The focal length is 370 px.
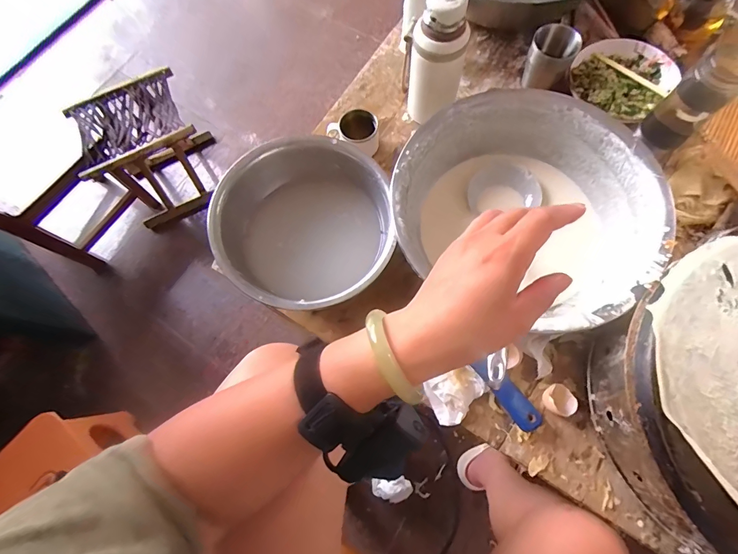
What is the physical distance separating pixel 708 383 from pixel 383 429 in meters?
0.343

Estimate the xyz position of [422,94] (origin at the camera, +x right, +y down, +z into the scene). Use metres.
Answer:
(0.088, -0.298, 0.596)

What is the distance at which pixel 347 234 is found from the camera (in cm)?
57.1

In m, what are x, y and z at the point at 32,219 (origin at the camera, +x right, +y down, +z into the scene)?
(-0.960, -0.164, 1.041)

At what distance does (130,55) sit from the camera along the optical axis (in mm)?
1565

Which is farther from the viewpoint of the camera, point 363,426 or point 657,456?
point 657,456

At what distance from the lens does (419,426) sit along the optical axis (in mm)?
269

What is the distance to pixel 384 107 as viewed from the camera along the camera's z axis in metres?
0.695

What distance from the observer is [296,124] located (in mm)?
1471

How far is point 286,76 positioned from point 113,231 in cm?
90.9

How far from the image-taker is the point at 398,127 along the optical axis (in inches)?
26.80

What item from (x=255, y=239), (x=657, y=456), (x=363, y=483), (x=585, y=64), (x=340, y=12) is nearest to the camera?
(x=657, y=456)

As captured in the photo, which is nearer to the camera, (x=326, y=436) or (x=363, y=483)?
(x=326, y=436)

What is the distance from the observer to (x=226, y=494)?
254 mm

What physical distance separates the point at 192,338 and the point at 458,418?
3.131 ft

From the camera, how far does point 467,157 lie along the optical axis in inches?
23.49

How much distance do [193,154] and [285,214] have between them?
3.368 ft

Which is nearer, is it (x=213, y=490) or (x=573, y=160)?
(x=213, y=490)

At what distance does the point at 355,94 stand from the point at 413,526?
99.6 cm

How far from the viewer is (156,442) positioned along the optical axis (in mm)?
266

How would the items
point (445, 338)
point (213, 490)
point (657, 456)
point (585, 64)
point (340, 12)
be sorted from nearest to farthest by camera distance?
point (445, 338) → point (213, 490) → point (657, 456) → point (585, 64) → point (340, 12)

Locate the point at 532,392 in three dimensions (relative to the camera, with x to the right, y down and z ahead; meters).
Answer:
(0.230, 0.163, 0.516)

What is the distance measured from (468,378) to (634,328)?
20.6 centimetres
